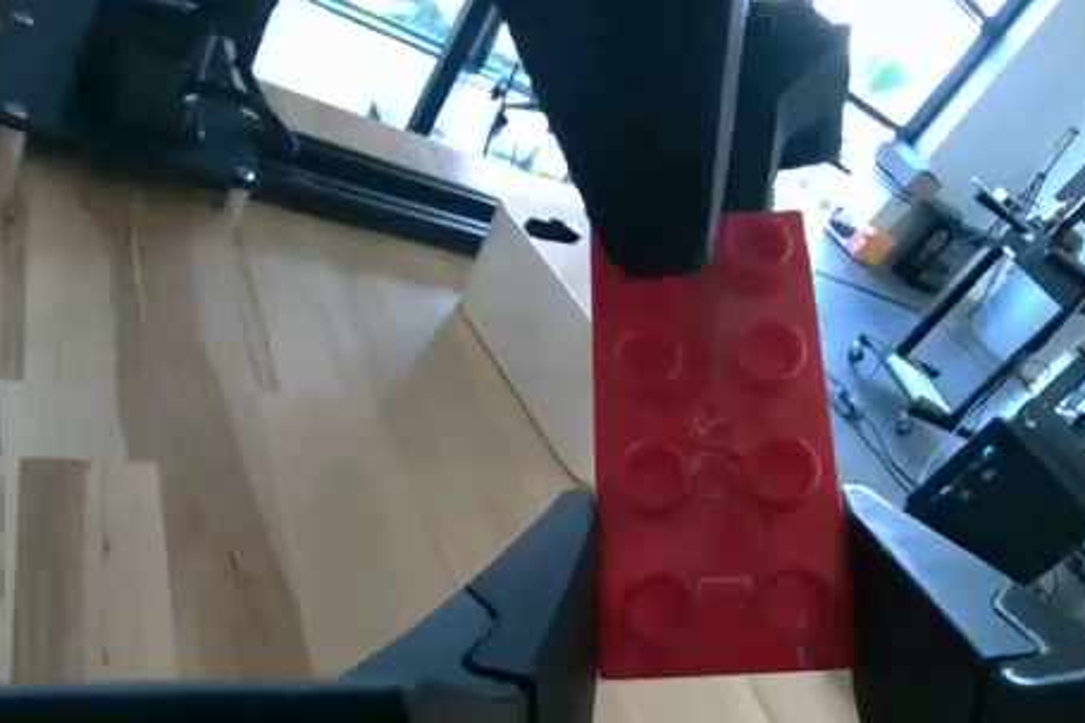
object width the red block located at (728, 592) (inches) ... 1
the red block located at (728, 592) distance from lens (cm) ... 9
